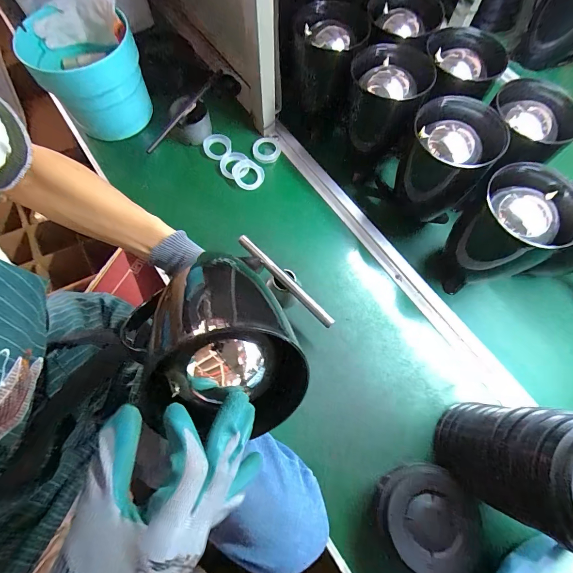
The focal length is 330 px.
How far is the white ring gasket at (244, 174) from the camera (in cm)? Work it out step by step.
Opposite edges: (231, 174), (264, 174)
True size ≈ 6.5 cm
Apparent size = 264 - 231 = 33 px
Distance from the camera = focal length * true size / apparent size = 330 * 6.5 / 33 = 65.0 cm
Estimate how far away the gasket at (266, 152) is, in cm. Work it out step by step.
Opposite edges: (251, 150), (281, 150)
True size ≈ 6.1 cm
Apparent size = 281 - 251 = 30 px
Distance from the camera = focal length * true size / apparent size = 330 * 6.1 / 30 = 67.1 cm
